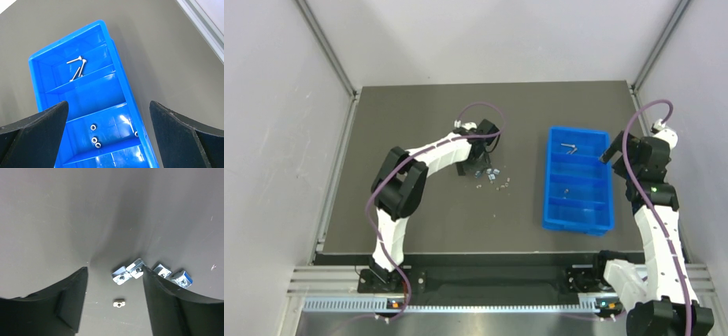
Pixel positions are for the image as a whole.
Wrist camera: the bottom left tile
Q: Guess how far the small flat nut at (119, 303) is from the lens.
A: Approx. 175 millimetres
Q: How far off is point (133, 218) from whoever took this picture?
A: Approx. 134 millimetres
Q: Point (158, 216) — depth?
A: Approx. 133 millimetres
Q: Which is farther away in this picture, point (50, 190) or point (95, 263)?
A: Point (95, 263)
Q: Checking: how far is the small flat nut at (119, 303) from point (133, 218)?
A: Approx. 108 millimetres
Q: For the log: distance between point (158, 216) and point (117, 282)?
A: Approx. 87 millimetres
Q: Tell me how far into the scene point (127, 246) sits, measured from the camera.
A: Approx. 147 millimetres
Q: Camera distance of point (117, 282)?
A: Approx. 164 millimetres
